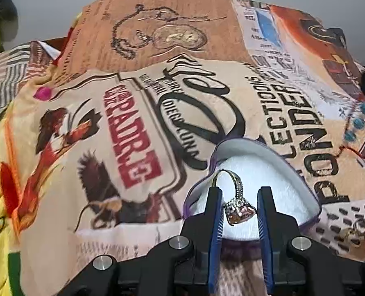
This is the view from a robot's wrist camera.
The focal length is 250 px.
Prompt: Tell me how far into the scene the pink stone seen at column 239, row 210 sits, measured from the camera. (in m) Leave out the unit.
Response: 0.123

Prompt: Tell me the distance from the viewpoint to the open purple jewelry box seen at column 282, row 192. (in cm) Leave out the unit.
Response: 18.8

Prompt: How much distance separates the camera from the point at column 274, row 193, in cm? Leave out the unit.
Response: 18.7

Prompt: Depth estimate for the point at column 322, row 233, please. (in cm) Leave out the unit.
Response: 18.7

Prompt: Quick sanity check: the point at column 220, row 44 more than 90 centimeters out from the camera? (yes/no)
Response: no

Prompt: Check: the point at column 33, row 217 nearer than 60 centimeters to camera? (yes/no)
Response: yes

